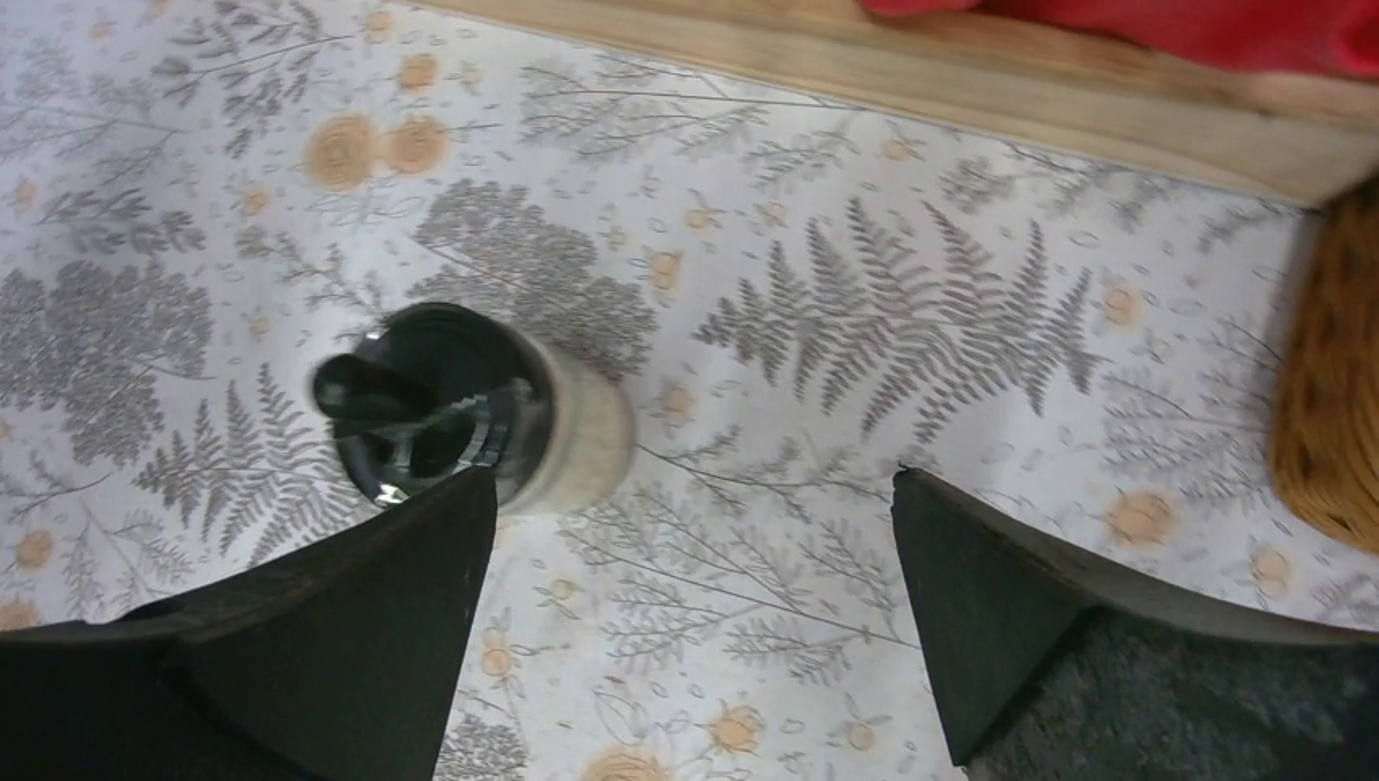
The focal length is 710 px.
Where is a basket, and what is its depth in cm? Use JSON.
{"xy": [1324, 438], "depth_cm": 21.7}
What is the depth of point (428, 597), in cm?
11.2
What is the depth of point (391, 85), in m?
0.34
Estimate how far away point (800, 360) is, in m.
0.29
